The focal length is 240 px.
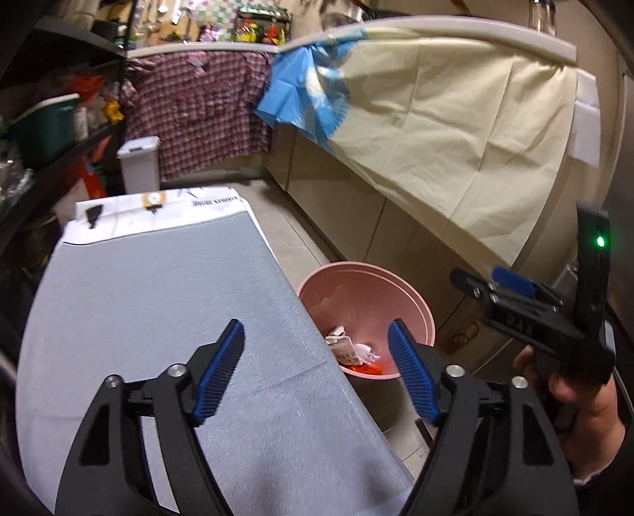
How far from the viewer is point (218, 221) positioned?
450mm

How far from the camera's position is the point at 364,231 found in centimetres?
68.7

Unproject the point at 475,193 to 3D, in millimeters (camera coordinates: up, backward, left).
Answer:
(102, -317, -249)

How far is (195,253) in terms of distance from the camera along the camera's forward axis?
371mm

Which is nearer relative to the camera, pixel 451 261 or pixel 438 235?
pixel 438 235

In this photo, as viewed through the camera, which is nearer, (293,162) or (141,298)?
(141,298)

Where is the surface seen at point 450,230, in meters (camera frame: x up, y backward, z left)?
(0.048, -0.364, -0.222)

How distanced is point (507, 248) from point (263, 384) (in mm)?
362

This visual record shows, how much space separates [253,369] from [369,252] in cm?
50.9

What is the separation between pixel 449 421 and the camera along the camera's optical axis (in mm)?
50

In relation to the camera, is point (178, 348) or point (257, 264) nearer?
point (178, 348)

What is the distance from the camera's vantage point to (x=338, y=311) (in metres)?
0.539

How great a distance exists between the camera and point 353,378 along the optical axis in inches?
13.44

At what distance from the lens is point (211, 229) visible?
16.85 inches

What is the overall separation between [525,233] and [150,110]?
143.1cm

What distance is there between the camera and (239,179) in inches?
54.31

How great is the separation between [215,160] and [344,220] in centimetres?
87.5

